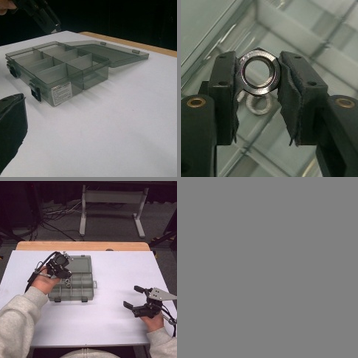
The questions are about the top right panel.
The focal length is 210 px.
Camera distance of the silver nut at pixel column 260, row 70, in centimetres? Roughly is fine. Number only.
19
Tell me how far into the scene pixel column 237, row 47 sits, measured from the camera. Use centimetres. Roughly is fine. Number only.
19
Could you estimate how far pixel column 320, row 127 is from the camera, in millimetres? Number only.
83
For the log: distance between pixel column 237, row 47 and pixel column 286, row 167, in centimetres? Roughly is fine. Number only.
11
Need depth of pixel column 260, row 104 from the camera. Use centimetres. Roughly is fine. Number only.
18
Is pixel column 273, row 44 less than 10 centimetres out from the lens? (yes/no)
No
